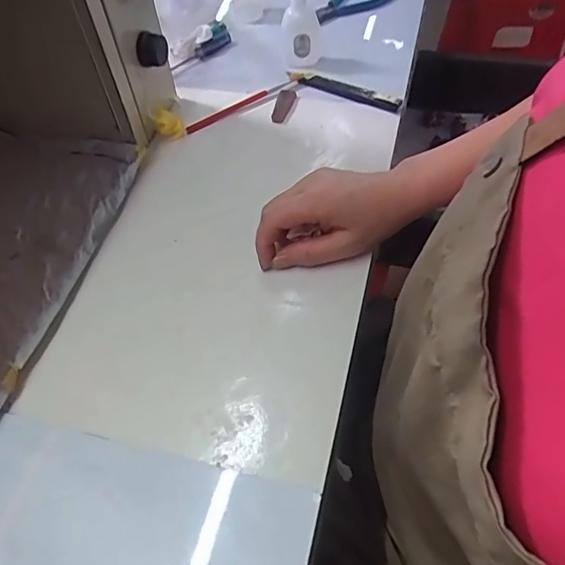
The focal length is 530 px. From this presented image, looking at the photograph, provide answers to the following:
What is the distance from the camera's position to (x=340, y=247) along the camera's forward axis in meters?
0.420

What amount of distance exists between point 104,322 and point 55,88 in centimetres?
23.5

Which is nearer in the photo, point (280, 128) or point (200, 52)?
point (280, 128)

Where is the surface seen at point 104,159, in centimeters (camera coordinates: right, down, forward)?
(-16.7, -11.5, 49.5)

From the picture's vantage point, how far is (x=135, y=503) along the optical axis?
66.6 centimetres

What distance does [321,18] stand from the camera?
630 millimetres

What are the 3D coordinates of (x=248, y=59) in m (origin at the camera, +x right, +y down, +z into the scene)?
(-0.040, -0.263, 0.622)

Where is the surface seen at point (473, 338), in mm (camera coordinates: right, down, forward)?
(83, 24, 230)

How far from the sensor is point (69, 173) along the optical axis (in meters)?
0.497

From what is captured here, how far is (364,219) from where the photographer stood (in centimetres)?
41.5

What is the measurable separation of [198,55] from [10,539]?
1.892ft

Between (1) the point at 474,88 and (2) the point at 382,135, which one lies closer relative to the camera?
(2) the point at 382,135

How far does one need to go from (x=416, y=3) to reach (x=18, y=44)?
484 millimetres

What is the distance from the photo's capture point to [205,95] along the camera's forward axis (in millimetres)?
580

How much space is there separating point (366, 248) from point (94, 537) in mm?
485

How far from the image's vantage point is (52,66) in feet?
1.486

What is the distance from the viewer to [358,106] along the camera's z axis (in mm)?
542

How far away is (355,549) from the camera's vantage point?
18.73 inches

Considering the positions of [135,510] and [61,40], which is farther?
[135,510]

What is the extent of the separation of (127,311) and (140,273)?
34 mm

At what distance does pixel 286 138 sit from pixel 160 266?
0.620 ft

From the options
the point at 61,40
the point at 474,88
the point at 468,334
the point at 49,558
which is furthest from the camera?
the point at 474,88

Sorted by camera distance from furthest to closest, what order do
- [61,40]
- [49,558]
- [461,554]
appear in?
[49,558], [61,40], [461,554]
